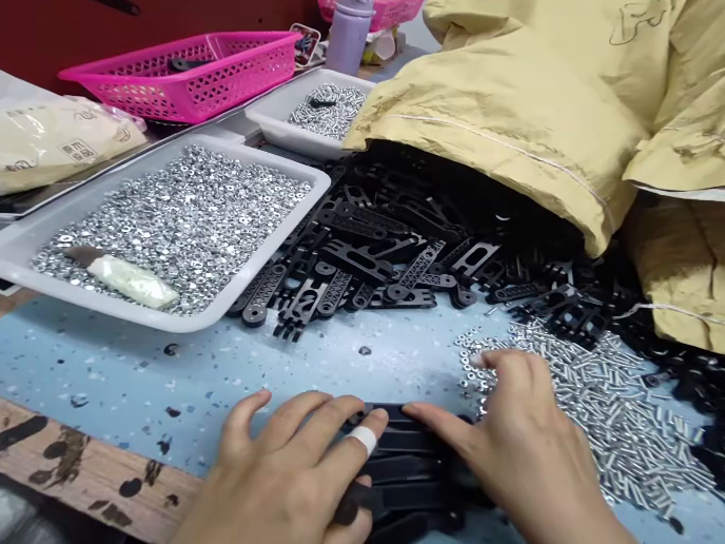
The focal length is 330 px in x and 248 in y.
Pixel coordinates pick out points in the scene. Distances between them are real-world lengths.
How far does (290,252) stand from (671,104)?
47.9cm

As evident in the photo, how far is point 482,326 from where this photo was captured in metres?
0.355

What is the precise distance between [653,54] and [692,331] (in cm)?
46.6

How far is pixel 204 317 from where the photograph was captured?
23.9cm

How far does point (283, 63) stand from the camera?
15.95 inches

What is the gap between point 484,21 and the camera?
1.182 feet

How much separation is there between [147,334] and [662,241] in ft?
1.821

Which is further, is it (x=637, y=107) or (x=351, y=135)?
(x=637, y=107)

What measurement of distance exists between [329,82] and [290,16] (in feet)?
0.953

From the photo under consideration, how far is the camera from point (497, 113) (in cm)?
28.5

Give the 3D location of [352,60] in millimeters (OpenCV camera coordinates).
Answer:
(-20, -557, 581)

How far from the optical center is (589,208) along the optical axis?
0.304 meters

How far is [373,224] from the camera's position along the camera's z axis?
1.039 ft

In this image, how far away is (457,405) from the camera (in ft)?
0.999

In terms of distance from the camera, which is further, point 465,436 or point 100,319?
point 100,319

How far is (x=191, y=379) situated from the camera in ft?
0.899

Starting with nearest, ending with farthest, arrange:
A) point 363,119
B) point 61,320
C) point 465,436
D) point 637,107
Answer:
point 465,436 → point 61,320 → point 363,119 → point 637,107

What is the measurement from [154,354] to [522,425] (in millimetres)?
268

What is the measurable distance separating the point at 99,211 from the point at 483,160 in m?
0.346

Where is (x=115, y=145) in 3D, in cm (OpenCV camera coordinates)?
(-24.3, -16.6, 30.5)

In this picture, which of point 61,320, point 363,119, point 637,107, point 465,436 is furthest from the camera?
point 637,107

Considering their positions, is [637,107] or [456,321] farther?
[637,107]

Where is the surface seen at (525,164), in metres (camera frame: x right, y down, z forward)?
(0.146, -0.128, 0.281)
